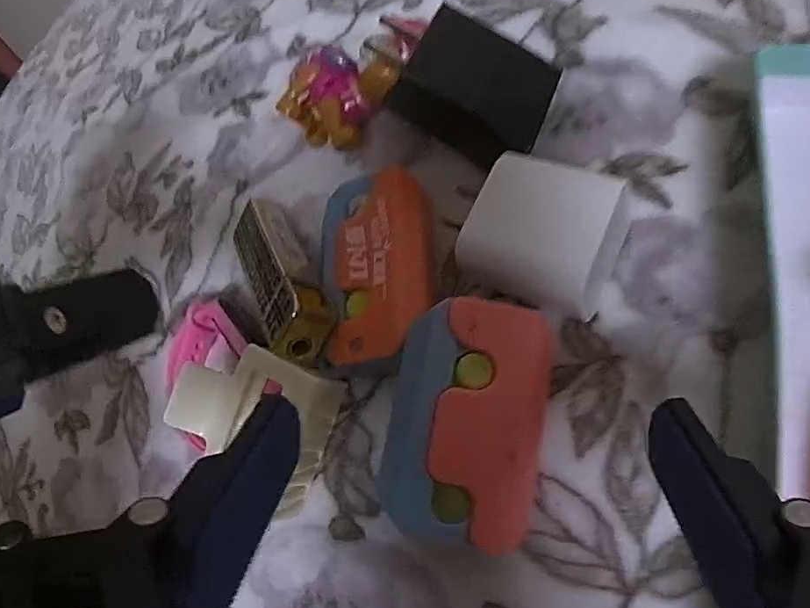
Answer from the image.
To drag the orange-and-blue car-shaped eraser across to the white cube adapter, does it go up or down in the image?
up
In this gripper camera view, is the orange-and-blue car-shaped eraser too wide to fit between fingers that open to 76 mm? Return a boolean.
False
